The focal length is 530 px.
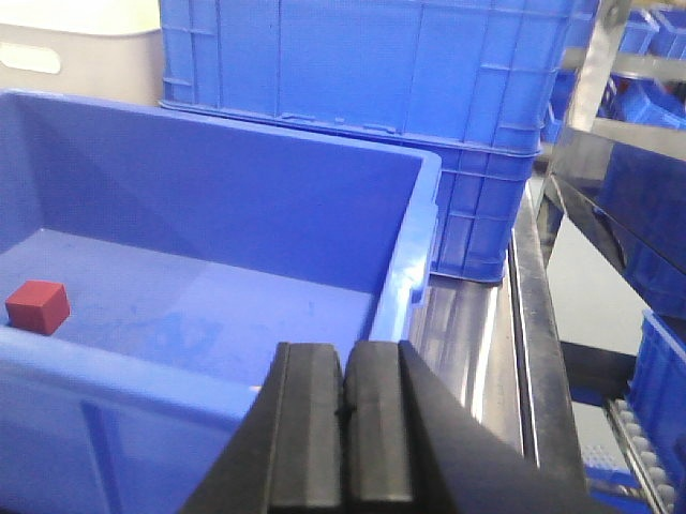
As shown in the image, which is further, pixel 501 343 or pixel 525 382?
pixel 501 343

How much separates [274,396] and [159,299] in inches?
19.06

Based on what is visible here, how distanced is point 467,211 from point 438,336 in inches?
5.68

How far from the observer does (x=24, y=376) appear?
247mm

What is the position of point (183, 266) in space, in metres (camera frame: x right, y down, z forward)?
(-0.178, 0.029, 0.596)

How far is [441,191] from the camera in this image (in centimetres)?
57.7

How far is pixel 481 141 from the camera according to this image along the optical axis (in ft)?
1.780

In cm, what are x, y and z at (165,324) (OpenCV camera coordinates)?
(-17.0, 8.1, 51.1)

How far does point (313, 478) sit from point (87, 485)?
27.8 centimetres

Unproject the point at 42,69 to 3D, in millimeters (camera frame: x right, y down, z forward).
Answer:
(-334, -191, 594)

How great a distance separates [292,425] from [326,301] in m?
0.476

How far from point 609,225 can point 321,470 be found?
53.0 centimetres

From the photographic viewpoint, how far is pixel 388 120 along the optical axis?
553 millimetres

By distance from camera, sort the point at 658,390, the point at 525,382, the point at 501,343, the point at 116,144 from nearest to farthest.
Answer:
the point at 525,382
the point at 501,343
the point at 116,144
the point at 658,390

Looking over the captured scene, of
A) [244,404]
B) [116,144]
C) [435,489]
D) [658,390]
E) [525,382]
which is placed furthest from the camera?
[658,390]

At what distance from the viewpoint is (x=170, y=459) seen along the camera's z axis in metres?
0.265

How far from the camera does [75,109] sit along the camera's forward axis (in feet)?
1.837

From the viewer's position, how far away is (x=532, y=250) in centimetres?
66.7

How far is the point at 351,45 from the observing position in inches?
20.73

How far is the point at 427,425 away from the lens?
0.082m

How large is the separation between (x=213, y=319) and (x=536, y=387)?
0.304m

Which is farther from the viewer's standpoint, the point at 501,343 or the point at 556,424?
the point at 501,343

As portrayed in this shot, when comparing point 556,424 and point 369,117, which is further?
point 369,117
